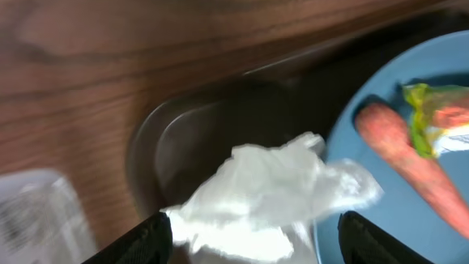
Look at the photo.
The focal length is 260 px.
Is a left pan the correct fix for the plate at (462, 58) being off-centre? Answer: no
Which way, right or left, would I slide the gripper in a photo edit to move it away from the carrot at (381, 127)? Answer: left
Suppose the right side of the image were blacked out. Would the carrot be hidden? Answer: yes
